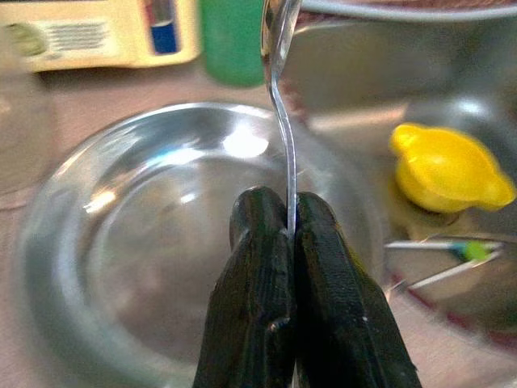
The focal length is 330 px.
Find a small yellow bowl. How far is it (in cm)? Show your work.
Location: (447, 173)
Opposite edges: (397, 167), (498, 167)
Span in the image = 498 − 397 = 101 px
True span ≈ 11.5 cm
Depth = focal length × true span ÷ span in the image = 330 × 11.5 ÷ 101 = 37.6 cm
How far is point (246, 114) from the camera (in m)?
0.206
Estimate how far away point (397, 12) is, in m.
0.348
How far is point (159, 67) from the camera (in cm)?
24.6
